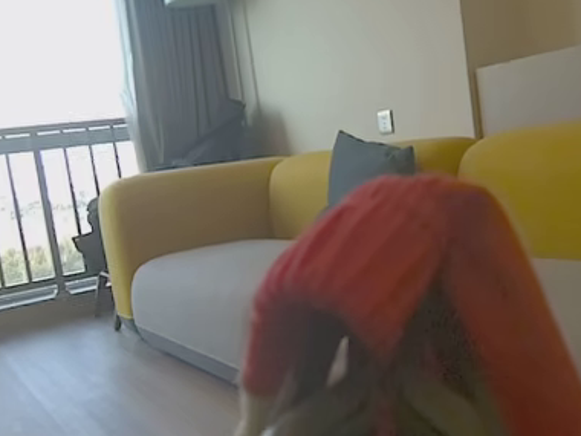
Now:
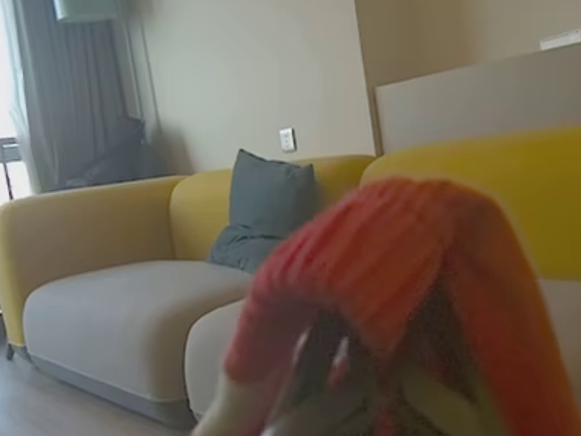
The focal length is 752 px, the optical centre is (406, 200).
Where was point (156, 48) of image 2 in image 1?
[258, 31]
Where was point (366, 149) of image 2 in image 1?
[465, 131]
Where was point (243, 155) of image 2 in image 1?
[343, 136]
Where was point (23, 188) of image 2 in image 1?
[131, 167]
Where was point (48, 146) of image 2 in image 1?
[154, 126]
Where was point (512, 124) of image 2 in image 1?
out of view
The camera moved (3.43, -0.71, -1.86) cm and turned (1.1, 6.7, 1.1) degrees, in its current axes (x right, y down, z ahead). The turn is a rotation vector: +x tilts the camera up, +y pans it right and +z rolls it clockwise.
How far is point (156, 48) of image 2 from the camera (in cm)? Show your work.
In image 1: (258, 31)
Lens distortion: small
With the camera's turn undone = (258, 31) rotated by (-1.1, -6.7, -1.1) degrees = (162, 45)
Parallax in x = 162 - 156 = 6 px, too small to triangulate
Estimated depth ≈ 338.0 cm
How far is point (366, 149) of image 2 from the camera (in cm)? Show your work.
In image 1: (465, 131)
Lens distortion: small
With the camera's turn undone = (465, 131) rotated by (-1.1, -6.7, -1.1) degrees = (376, 145)
Parallax in x = 376 - 366 = 10 px
Pixels from centre = 376 - 406 = -30 px
Depth = (focal length * move right - pixels from centre * move ahead) / parallax = (752 * 3.43 - (-30) * (-1.86)) / 10 = (2579.36 - 55.8) / 10 = 2523.56 / 10 = 252.4 cm
